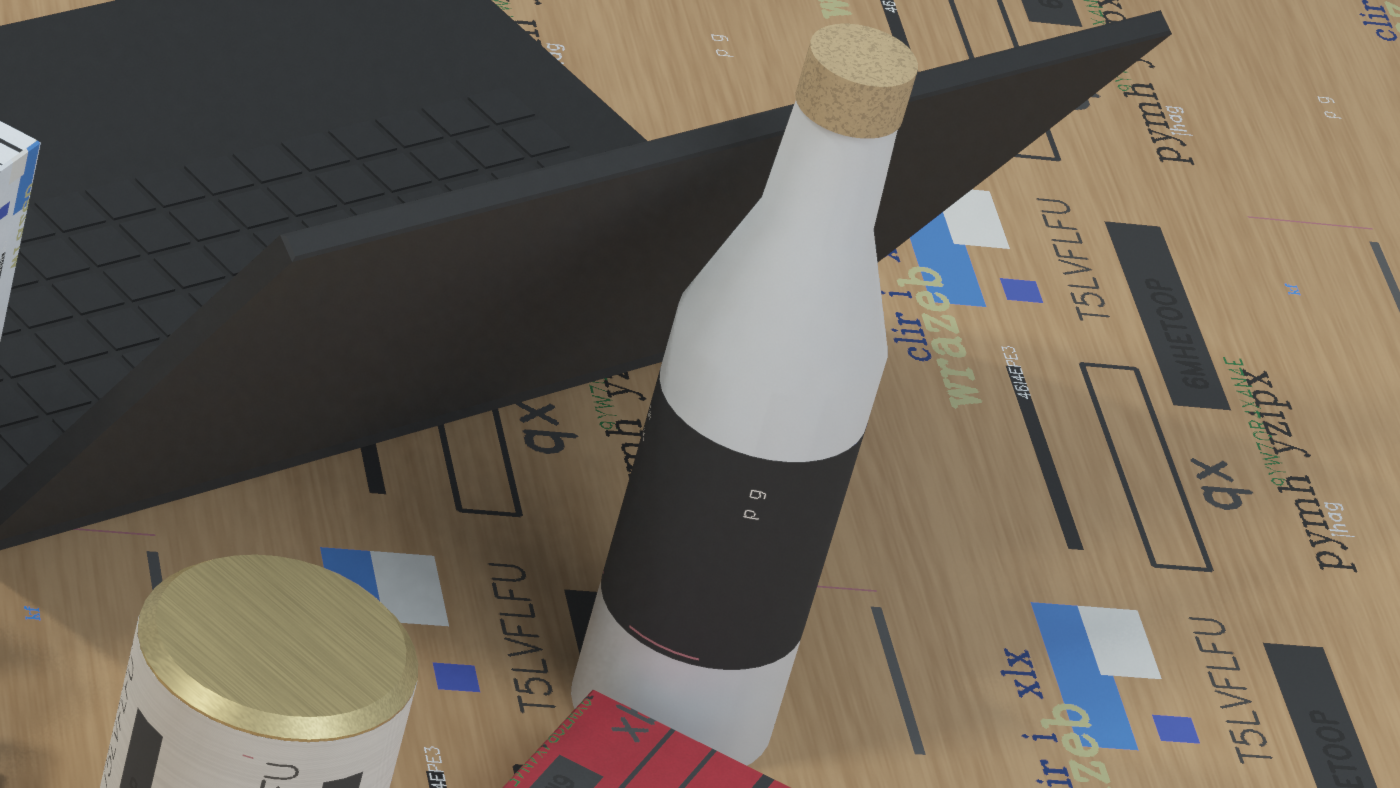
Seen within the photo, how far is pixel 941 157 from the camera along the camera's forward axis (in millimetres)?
1821

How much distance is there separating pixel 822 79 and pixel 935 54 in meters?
0.470

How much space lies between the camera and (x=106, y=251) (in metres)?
1.875

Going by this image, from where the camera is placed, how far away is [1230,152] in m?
2.099

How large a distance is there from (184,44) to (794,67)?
8.74 inches

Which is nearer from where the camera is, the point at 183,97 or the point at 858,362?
the point at 858,362

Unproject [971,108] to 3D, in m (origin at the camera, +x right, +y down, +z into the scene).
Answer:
(0.079, -0.083, 1.777)

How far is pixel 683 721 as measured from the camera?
1.743m

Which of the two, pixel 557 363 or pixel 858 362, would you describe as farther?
pixel 557 363

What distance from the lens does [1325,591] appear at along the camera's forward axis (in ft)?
6.240

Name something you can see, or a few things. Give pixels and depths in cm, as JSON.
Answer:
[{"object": "laptop", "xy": [393, 290], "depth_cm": 167.9}]

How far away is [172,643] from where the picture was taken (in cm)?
157.1

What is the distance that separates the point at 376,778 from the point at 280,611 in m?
0.050

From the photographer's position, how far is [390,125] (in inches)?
77.47

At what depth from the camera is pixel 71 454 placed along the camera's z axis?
170.4cm

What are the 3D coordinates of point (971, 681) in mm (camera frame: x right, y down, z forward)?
(81, 86, 1822)

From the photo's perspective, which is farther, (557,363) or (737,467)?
(557,363)

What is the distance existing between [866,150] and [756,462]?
9.8cm
